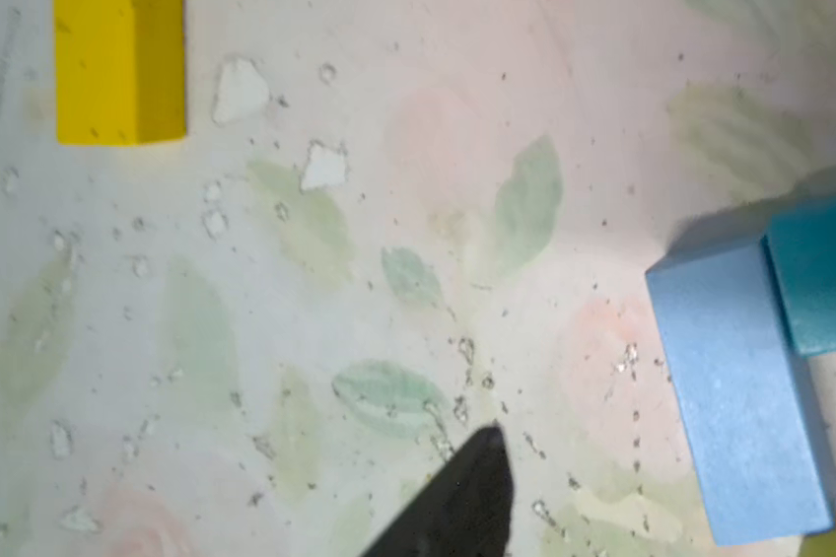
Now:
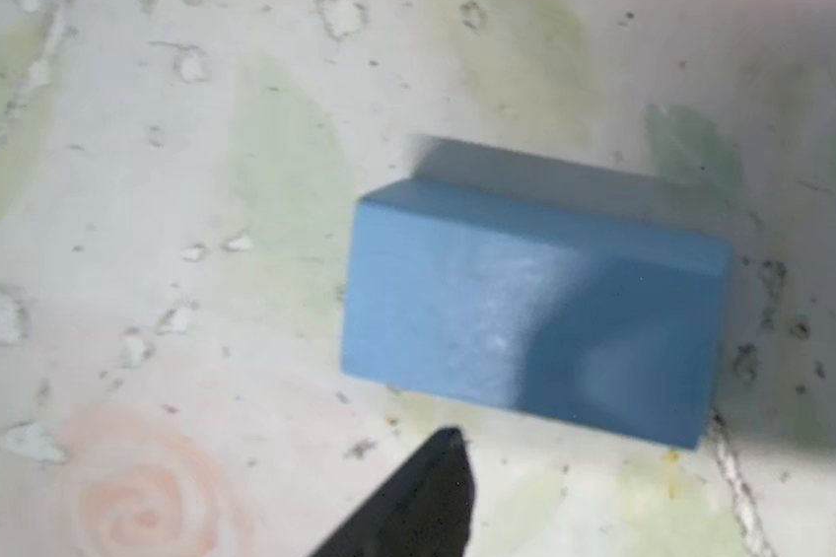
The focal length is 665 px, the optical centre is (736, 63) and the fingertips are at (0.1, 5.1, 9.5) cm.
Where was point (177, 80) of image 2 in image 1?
[135, 277]
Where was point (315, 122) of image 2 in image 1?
[208, 291]
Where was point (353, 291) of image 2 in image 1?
[240, 394]
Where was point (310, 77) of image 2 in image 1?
[202, 263]
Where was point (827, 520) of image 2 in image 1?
[527, 511]
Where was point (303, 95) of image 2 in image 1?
[200, 275]
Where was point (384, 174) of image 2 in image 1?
[247, 316]
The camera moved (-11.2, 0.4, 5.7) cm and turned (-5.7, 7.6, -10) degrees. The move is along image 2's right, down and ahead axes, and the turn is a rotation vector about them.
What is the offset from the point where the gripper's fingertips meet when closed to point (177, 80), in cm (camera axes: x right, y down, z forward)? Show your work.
In image 1: (135, 277)
Lens distortion: small
Corrected for the turn = (135, 277) rotated by (5.7, -7.6, 10) degrees = (-60, 104)
Disparity in x = -60 − 177 = -237 px
Pixels from centre = -60 − 736 = -796 px
Depth = (focal length × move right − pixels from centre × move ahead) / disparity = (665 × (-11.2) − (-796) × 5.7) / (-237) = (-7448 − (-4537.2)) / (-237) = -2910.8 / (-237) = 12.3 cm
Right of the camera = (x − centre x) × depth / focal length = (177 − 736) × 12.3 / 665 = -10.3 cm
Down from the camera = (y − centre y) × depth / focal length = (80 − 63) × 12.3 / 665 = 0.3 cm
Offset = (right, down, depth) − fingertips = (-10.3, 0.3, 12.3) − (0.1, 5.1, 9.5) = (-10.4, -4.8, 2.8) cm
Would closing now pinch that exact spot? no
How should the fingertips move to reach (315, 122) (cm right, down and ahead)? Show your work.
In image 1: (208, 291)
Lens distortion: small
Corrected for the turn = (208, 291) rotated by (5.7, -7.6, 10) degrees = (31, 132)
Disparity in x = 31 − 315 = -284 px
Pixels from centre = 31 − 736 = -705 px
Depth = (focal length × move right − pixels from centre × move ahead) / disparity = (665 × (-11.2) − (-705) × 5.7) / (-284) = (-7448 − (-4018.5)) / (-284) = -3429.5 / (-284) = 12.1 cm
Right of the camera = (x − centre x) × depth / focal length = (315 − 736) × 12.1 / 665 = -7.7 cm
Down from the camera = (y − centre y) × depth / focal length = (122 − 63) × 12.1 / 665 = 1.1 cm
Offset = (right, down, depth) − fingertips = (-7.7, 1.1, 12.1) − (0.1, 5.1, 9.5) = (-7.8, -4.0, 2.6) cm
Would closing now pinch that exact spot? no
